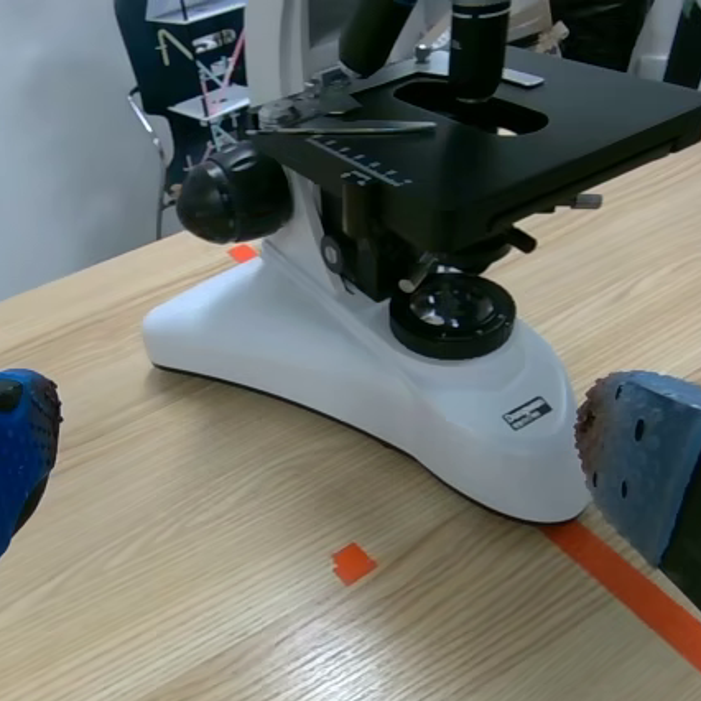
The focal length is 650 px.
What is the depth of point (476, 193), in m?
0.215
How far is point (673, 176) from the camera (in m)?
0.576
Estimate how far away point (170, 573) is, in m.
0.340
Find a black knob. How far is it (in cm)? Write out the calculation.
Pixel: (234, 198)
Endpoints: (182, 220), (284, 176)
Apparent span = √((284 − 182)² + (220 − 176)²) = 111 px
Physical span ≈ 6.2 cm
Distance from the camera = focal length × physical span ÷ apparent span = 650 × 6.2 ÷ 111 = 36.3 cm
